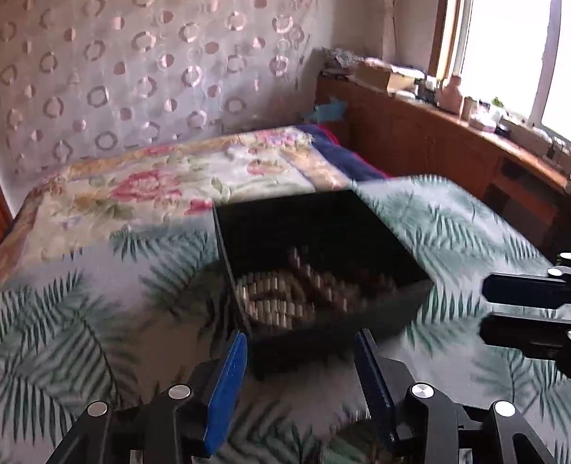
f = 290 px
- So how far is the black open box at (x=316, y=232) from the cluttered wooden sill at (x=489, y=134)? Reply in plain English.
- I'd say 138.6 cm.
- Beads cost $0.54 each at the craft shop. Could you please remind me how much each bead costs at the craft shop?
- $0.54 each.
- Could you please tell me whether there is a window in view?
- Yes, at the upper right.
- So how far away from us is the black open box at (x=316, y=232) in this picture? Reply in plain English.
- It's roughly 26.1 cm from the lens.
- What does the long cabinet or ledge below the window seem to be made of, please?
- It seems to be wood.
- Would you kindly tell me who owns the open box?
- I'm sorry, but the photo can't tell me who owns it.
